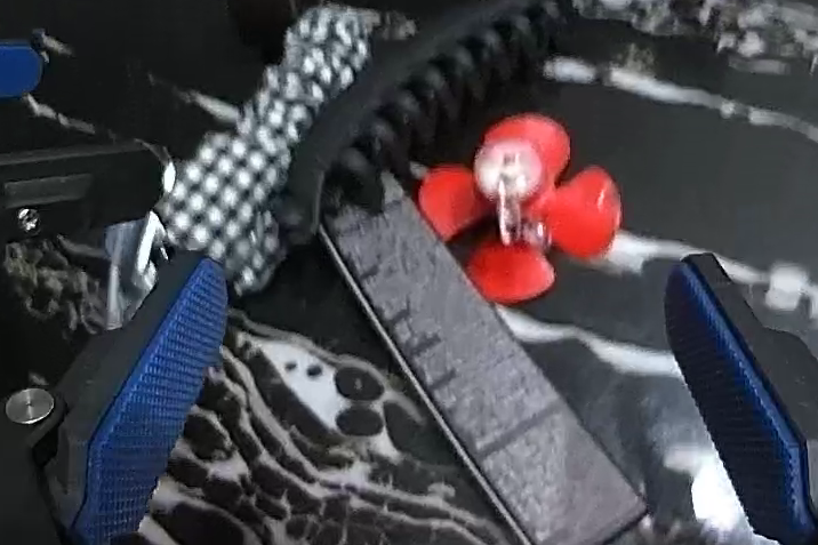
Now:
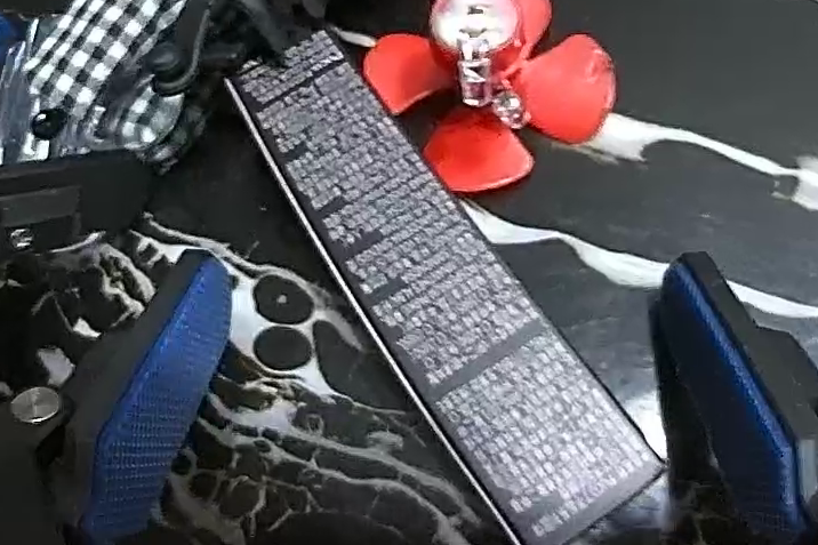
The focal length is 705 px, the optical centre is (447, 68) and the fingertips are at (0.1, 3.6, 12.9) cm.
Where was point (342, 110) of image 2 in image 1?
[405, 239]
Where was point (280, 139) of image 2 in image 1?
[357, 263]
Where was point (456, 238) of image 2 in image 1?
[496, 339]
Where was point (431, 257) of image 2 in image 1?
[477, 354]
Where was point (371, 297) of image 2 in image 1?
[433, 385]
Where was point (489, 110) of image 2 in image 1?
[520, 238]
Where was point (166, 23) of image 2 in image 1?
[277, 178]
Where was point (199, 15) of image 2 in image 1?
[315, 178]
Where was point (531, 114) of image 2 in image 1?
[554, 237]
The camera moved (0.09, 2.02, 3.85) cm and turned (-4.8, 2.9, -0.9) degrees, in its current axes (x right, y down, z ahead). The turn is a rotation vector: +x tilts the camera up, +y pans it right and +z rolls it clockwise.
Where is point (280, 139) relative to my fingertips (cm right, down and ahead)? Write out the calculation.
Match in image 1: (357, 263)
Lens distortion: too large to triangulate
Estimated depth ≈ 13.7 cm
Right of the camera = (x − centre x) × depth / focal length = (280 − 447) × 13.7 / 705 = -3.2 cm
Down from the camera = (y − centre y) × depth / focal length = (139 − 68) × 13.7 / 705 = 1.4 cm
Offset = (right, down, depth) − fingertips = (-3.2, 1.4, 13.7) − (0.1, 3.6, 12.9) = (-3.3, -2.2, 0.8) cm
Between the fingers? no
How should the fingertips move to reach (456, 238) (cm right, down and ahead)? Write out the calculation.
Match in image 1: (496, 339)
Lens distortion: too large to triangulate
Estimated depth ≈ 11.9 cm
Right of the camera = (x − centre x) × depth / focal length = (456 − 447) × 11.9 / 705 = 0.2 cm
Down from the camera = (y − centre y) × depth / focal length = (238 − 68) × 11.9 / 705 = 2.9 cm
Offset = (right, down, depth) − fingertips = (0.2, 2.9, 11.9) − (0.1, 3.6, 12.9) = (0.1, -0.7, -1.0) cm
Between the fingers? yes
